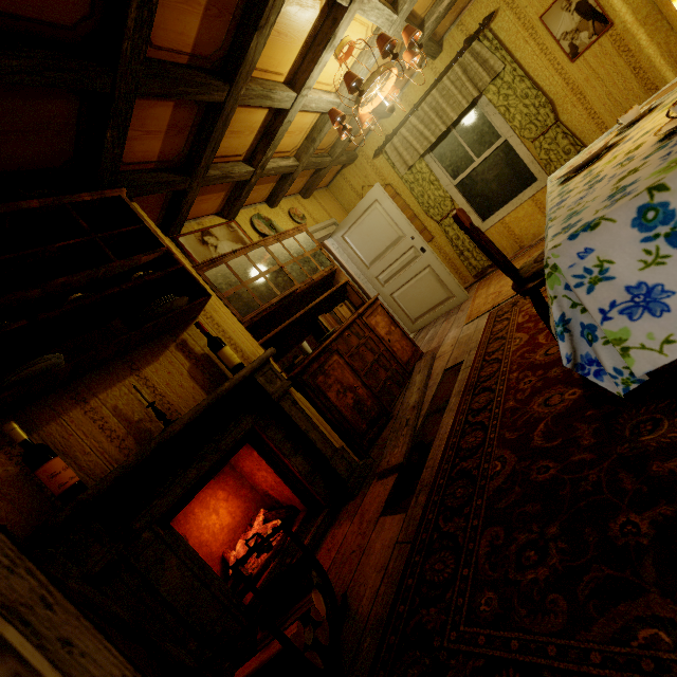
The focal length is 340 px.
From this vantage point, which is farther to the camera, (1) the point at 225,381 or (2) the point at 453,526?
(1) the point at 225,381

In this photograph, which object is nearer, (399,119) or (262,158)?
(262,158)

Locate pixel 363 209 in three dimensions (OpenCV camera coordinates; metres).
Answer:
(0.37, -1.90, 5.00)

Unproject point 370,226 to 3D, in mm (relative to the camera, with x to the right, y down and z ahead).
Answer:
(483, -1670, 5066)

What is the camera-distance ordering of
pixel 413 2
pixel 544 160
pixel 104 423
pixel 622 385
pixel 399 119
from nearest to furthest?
1. pixel 622 385
2. pixel 104 423
3. pixel 413 2
4. pixel 544 160
5. pixel 399 119

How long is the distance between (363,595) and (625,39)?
5.72 metres

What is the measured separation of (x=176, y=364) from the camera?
231 centimetres

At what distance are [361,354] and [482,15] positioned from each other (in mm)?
4370

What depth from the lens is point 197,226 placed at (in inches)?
148

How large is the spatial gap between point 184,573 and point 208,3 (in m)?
3.15

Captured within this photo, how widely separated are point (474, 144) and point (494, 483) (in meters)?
4.83

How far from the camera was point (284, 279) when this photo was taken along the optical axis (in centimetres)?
345

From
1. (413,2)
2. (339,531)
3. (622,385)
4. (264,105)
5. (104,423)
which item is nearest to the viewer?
(622,385)

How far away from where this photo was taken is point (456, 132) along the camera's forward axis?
479cm

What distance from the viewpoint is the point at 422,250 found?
4844 mm

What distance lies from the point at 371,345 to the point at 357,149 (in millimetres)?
3609

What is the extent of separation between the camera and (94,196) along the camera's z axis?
2.18 m

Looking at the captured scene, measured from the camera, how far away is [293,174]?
432 cm

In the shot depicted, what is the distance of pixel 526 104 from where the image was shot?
13.7ft

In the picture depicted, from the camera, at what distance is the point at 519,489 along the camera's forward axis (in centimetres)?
147

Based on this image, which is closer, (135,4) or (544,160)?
(135,4)

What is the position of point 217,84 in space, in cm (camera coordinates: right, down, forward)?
(-82, -173, 230)

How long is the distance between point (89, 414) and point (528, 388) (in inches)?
100
